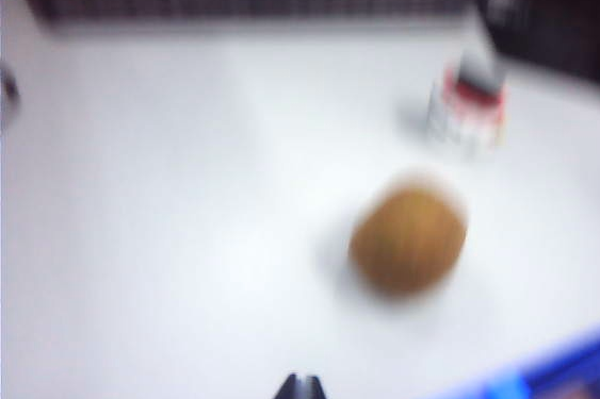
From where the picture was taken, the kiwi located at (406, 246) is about 22.4 cm away.
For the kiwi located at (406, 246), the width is 5.4 cm.
